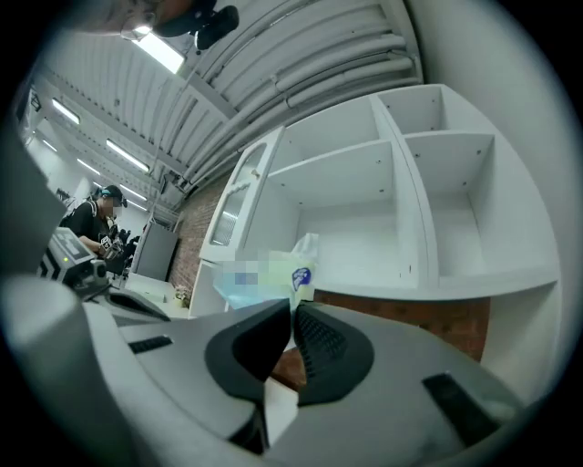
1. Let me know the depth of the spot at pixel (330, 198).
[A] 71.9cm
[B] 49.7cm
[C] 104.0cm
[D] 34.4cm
B
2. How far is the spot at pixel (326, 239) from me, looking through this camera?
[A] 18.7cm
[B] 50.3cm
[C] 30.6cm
B
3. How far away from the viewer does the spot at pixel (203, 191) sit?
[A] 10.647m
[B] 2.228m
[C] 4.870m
B
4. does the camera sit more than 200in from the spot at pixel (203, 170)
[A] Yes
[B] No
B
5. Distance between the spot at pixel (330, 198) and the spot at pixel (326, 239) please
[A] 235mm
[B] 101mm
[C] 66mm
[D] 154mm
D
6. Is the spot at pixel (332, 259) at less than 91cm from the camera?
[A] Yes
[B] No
A
